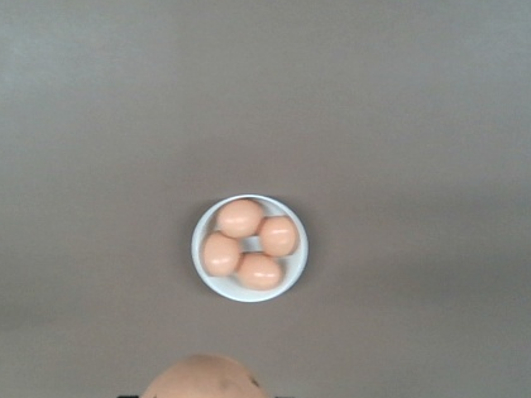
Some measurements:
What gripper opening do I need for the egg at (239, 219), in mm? I'd estimate 48 millimetres.
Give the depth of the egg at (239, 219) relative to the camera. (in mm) 505 millimetres from the camera.
